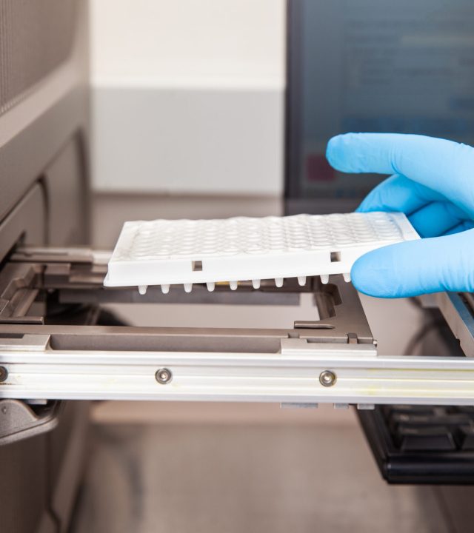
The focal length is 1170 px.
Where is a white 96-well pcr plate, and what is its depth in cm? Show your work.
Position in the image: (248, 249)
Opposite edges: (110, 260), (417, 234)
Size in pixels = √((417 − 110)² + (260 − 234)²) = 308 px
Physical size ≈ 12.2 cm
Depth = focal length × physical size / size in pixels = 1170 × 12.2 / 308 = 46.3 cm
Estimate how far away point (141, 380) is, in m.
0.433
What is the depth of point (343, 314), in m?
0.472
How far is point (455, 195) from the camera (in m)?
0.507
